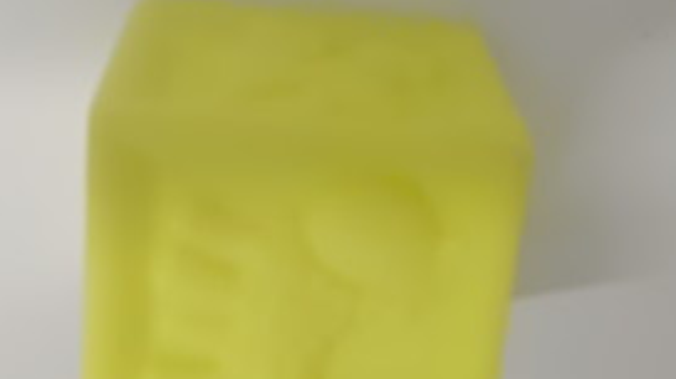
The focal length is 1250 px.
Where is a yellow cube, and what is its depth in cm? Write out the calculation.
Position in the image: (308, 174)
Edges: (89, 239), (511, 274)
Apparent span = √((511 - 89)² + (274 - 239)²) = 423 px
Actual span ≈ 5.2 cm
Depth = focal length · actual span / apparent span = 1250 · 5.2 / 423 = 15.4 cm
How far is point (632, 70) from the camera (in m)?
0.204
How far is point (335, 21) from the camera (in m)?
0.195
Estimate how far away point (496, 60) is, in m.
0.203
